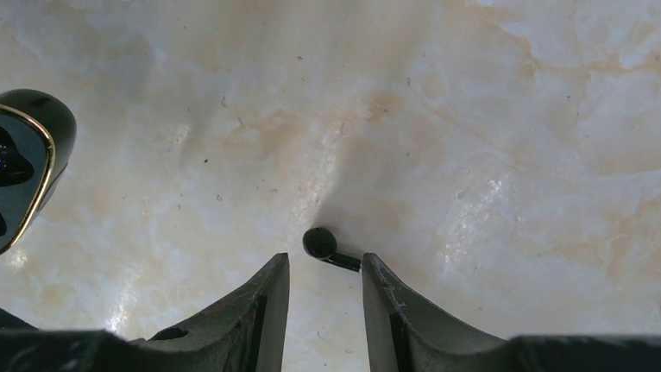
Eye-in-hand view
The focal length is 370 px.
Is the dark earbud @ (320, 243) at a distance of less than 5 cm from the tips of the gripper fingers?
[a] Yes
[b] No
a
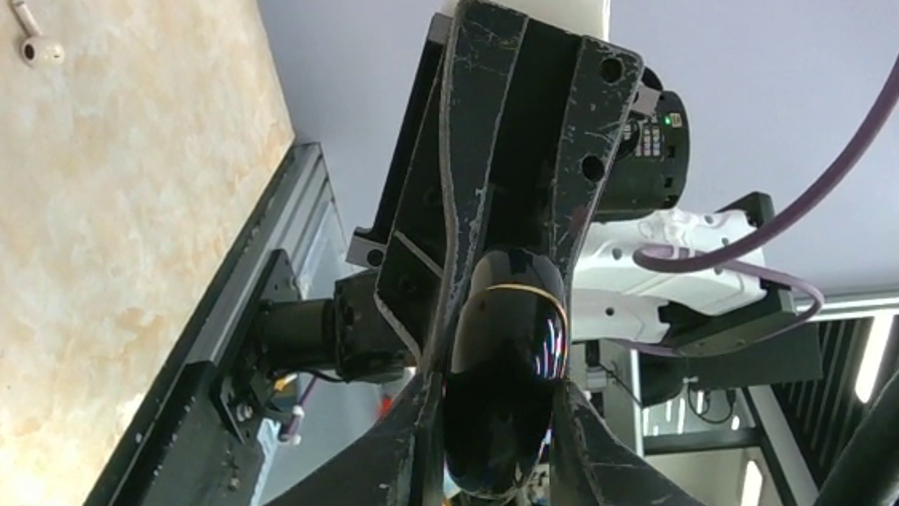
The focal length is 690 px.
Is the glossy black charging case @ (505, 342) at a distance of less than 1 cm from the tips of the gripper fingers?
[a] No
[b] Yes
a
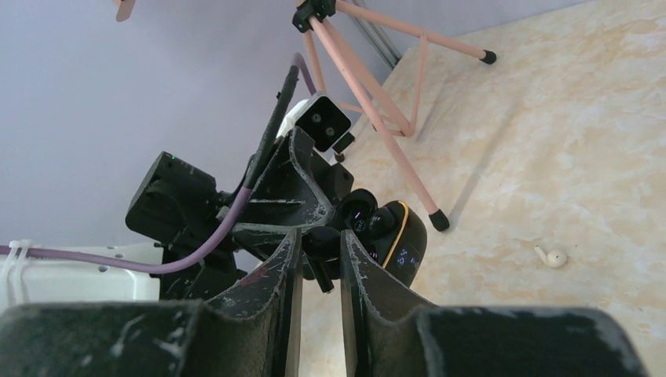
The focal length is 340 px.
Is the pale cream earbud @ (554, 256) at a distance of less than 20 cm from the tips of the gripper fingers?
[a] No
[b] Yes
a
